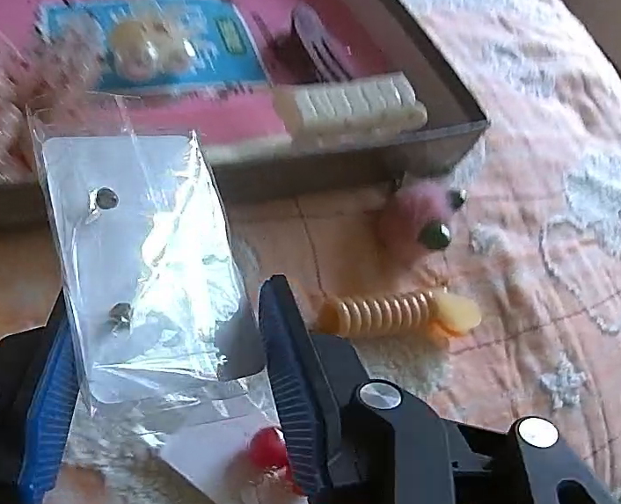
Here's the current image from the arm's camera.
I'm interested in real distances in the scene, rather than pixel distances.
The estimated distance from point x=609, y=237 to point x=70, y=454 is thirty-seven centimetres.
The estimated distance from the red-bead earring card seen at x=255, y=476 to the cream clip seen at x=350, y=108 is seventeen centimetres.
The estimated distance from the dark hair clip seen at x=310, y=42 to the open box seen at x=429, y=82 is eight centimetres.
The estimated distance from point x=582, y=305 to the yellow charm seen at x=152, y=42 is twenty-nine centimetres.
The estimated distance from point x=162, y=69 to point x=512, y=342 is twenty-three centimetres.
